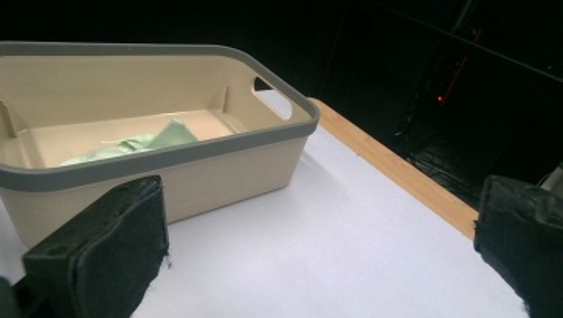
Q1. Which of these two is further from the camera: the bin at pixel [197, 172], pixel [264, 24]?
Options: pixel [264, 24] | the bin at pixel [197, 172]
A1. pixel [264, 24]

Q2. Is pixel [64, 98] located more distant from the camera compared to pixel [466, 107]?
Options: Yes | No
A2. No

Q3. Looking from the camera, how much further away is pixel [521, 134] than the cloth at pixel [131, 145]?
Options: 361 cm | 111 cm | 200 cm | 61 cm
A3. 111 cm

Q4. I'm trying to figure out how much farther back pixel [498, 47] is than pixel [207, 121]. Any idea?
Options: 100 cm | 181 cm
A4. 100 cm

